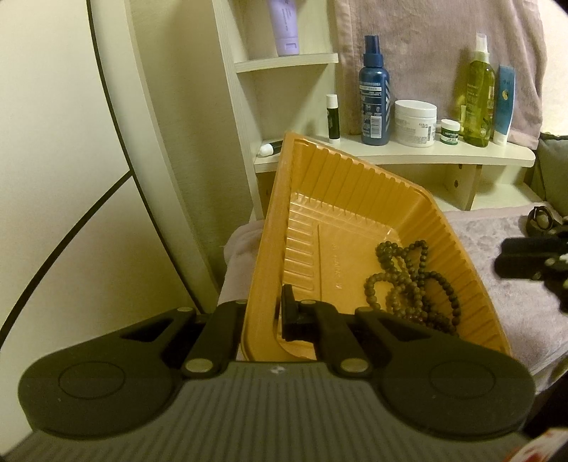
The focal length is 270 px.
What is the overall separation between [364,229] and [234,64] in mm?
246

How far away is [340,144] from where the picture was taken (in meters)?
0.35

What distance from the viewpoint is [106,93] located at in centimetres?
30.7

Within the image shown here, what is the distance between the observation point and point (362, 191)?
316mm

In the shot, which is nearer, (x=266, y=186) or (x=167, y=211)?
(x=266, y=186)

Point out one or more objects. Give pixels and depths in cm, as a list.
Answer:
- tray (340, 227): 28.8 cm

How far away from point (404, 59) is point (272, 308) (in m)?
0.38

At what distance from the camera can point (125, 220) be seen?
14.80 inches

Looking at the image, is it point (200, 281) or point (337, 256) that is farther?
point (200, 281)

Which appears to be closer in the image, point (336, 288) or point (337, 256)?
point (336, 288)

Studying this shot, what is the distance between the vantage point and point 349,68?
1.026ft

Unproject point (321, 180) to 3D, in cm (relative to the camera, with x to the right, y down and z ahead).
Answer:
(5.1, -5.3, 30.8)

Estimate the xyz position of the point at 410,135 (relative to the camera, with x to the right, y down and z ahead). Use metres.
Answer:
(0.181, -0.123, 0.313)

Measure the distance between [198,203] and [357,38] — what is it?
1.305ft

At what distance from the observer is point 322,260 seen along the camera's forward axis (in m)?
0.24

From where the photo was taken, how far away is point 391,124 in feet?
1.12

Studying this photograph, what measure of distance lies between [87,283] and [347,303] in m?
0.32

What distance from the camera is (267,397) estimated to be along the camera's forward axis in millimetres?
48
